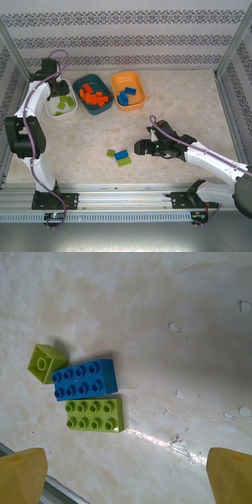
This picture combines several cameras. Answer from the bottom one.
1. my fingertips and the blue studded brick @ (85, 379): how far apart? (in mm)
111 millimeters
